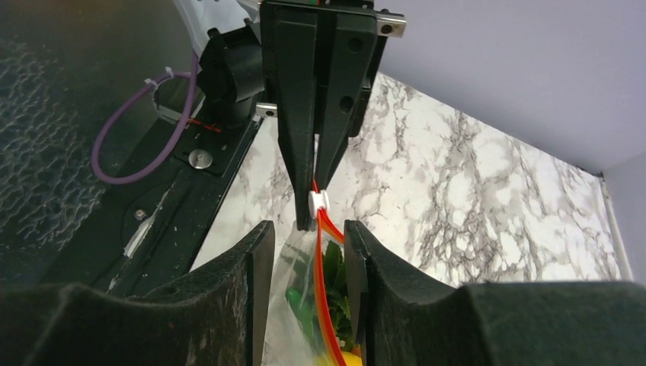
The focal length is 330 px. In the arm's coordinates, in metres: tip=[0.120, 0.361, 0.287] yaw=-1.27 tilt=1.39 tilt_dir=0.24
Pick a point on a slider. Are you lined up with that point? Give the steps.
Slider: pixel (315, 201)
Spot straight below the gripper: (238, 311)
Error right in the image ≈ 0.012 m
Error up in the image ≈ 0.030 m
Image right, in the arm's axes = (cos(yaw), sin(yaw)) = (cos(-1.27), sin(-1.27)) = (0.296, -0.955)
Image up, in the arm's axes = (-sin(yaw), cos(yaw)) = (0.955, 0.296)
Move = error right * image right + error up * image up = 0.012 * (0.296, -0.955) + 0.030 * (0.955, 0.296) = (0.032, -0.003) m
Target = tip + move = (0.120, 0.361) + (0.032, -0.003) = (0.152, 0.358) m
Distance to move = sqrt(0.032^2 + (-0.003)^2) = 0.032 m
Lined up (within 0.02 m)? 0.032 >= 0.02, so no
